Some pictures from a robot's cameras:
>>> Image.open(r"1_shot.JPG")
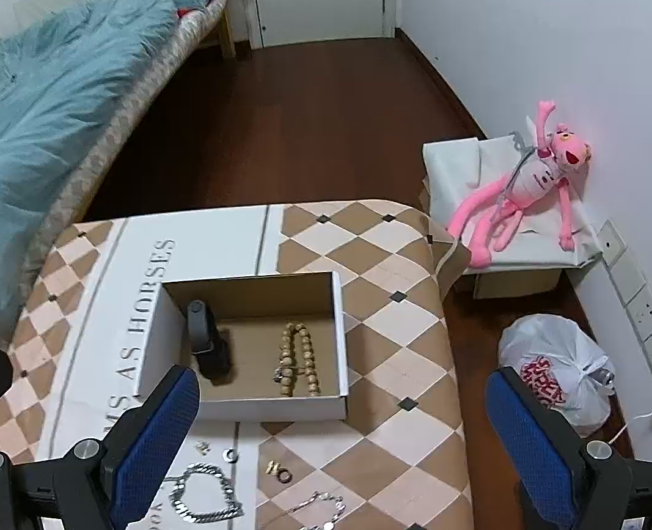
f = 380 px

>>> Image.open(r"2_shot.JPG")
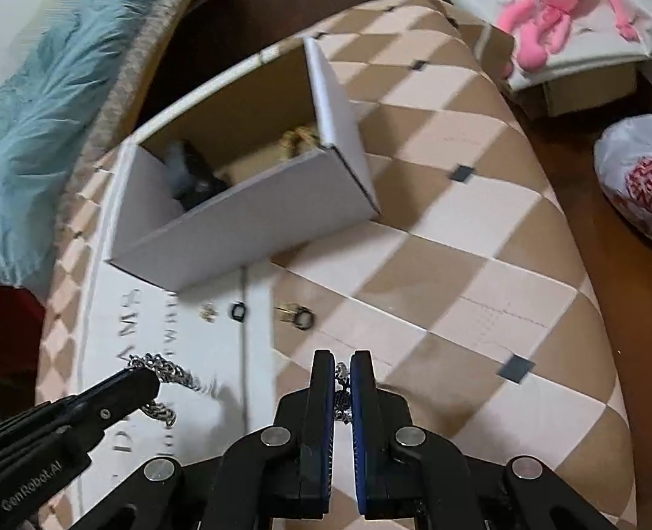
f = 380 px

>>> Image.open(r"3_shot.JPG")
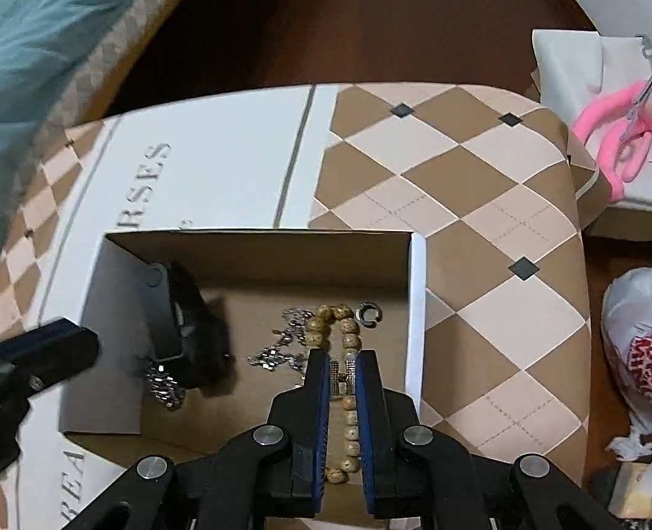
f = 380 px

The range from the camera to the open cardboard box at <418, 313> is 5 in.
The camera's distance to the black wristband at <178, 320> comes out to 7 in.
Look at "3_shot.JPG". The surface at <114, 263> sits 8 in from the camera.
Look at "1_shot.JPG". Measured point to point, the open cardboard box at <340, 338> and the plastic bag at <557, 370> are 20 in apart.
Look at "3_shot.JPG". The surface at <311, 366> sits 4 in from the camera.
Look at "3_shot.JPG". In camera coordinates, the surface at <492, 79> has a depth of 32 in.
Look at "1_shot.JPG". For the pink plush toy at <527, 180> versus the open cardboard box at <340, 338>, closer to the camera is the open cardboard box.
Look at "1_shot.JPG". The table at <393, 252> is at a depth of 17 in.
